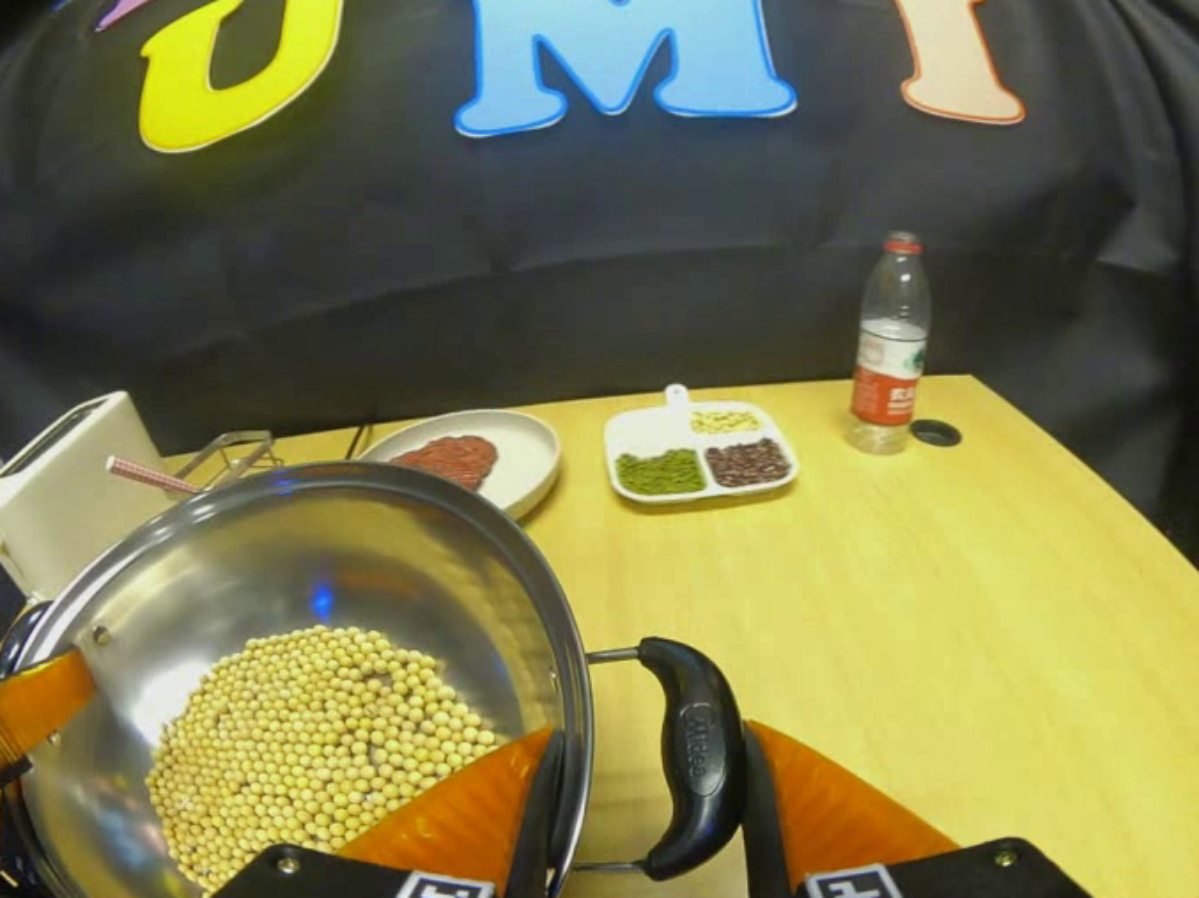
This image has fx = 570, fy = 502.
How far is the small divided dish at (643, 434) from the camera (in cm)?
53.1
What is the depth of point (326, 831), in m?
0.154
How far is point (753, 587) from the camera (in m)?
0.373
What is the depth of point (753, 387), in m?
0.642
